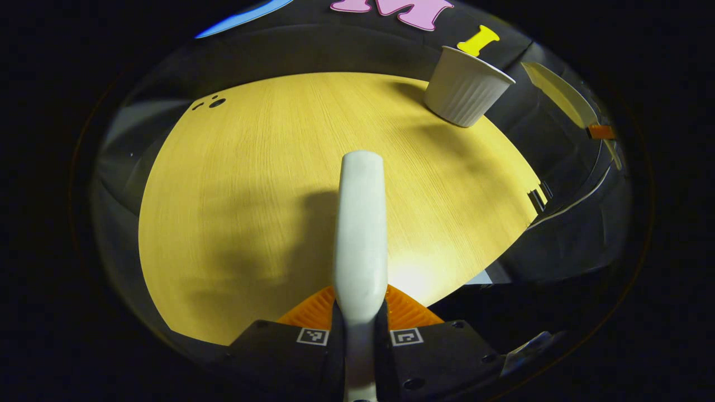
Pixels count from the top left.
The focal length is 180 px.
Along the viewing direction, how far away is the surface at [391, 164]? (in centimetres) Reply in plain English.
Along the camera's viewing axis, the surface at [391, 164] is 27.8 cm out.
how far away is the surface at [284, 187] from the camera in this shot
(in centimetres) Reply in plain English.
From where the picture was taken, the surface at [284, 187] is about 22.6 cm away.
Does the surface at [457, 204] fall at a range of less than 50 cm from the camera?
yes
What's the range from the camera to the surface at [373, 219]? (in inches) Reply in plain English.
The surface at [373, 219] is at a depth of 4.7 in.
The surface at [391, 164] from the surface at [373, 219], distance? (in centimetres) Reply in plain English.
The distance from the surface at [391, 164] to the surface at [373, 219] is 18.5 cm.
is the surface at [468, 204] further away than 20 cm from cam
yes
